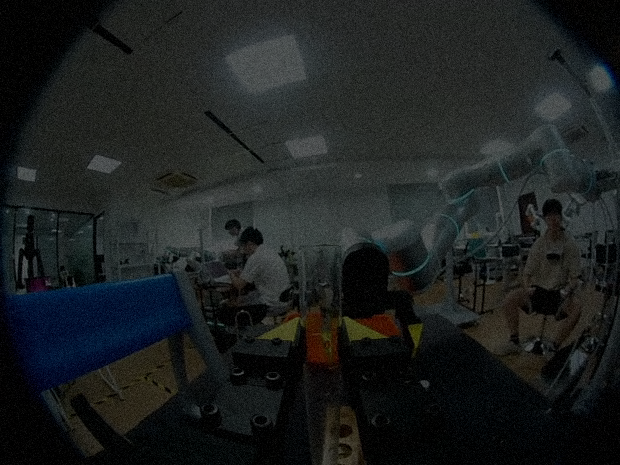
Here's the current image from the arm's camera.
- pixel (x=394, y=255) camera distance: 42.1 cm.
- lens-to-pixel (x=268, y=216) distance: 556.3 cm.
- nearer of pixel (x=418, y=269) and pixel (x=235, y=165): Pixel (x=418, y=269).
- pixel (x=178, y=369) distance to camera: 21.4 cm.
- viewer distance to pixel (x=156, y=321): 15.0 cm.
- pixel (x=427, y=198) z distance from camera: 509.1 cm.
